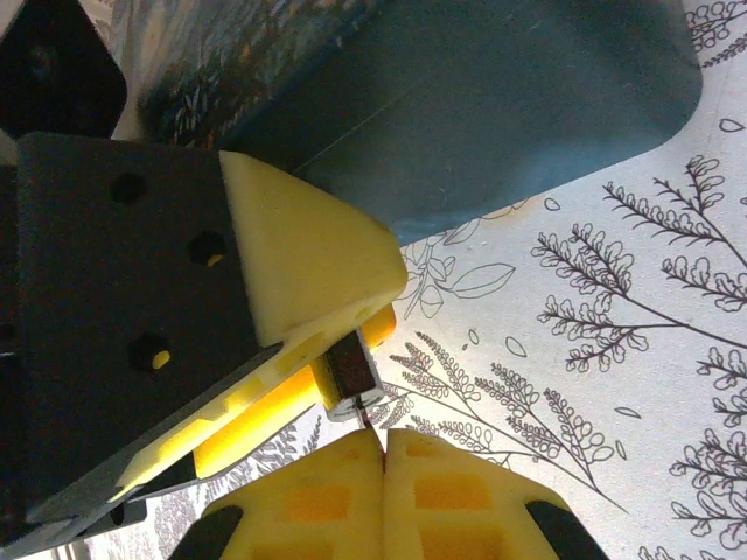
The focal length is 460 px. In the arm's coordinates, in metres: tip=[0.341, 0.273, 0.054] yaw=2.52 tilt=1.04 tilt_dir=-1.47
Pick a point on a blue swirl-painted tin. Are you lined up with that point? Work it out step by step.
Blue swirl-painted tin: pixel (502, 105)
Going straight down, the gripper lands at: (382, 453)
Offset right in the picture ≈ 0.039 m
Offset up in the picture ≈ 0.060 m
Picture right, in the arm's axes = (cos(yaw), sin(yaw)) = (cos(2.52), sin(2.52)) = (-0.813, 0.582)
Picture up, in the arm's axes = (-sin(yaw), cos(yaw)) = (-0.582, -0.813)
Move = offset right × picture right + offset up × picture up = 0.039 × (-0.813, 0.582) + 0.060 × (-0.582, -0.813) = (-0.067, -0.026) m
New position = tip + move = (0.341, 0.273) + (-0.067, -0.026) = (0.274, 0.247) m
Length of the move = √((-0.067)² + (-0.026)²) = 0.072 m
Lined up (within 0.02 m)? 0.072 ≥ 0.02, so no
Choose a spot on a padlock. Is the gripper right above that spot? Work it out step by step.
Padlock: pixel (350, 379)
Going straight down, the gripper lands at: (382, 453)
Offset right in the picture ≈ 0.002 m
Offset up in the picture ≈ 0.015 m
Picture right, in the arm's axes = (cos(yaw), sin(yaw)) = (cos(2.52), sin(2.52)) = (-0.813, 0.582)
Picture up, in the arm's axes = (-sin(yaw), cos(yaw)) = (-0.582, -0.813)
Move = offset right × picture right + offset up × picture up = 0.002 × (-0.813, 0.582) + 0.015 × (-0.582, -0.813) = (-0.010, -0.011) m
New position = tip + move = (0.341, 0.273) + (-0.010, -0.011) = (0.331, 0.262) m
Length of the move = √((-0.010)² + (-0.011)²) = 0.015 m
Lined up (within 0.02 m)? 0.015 < 0.02, so yes
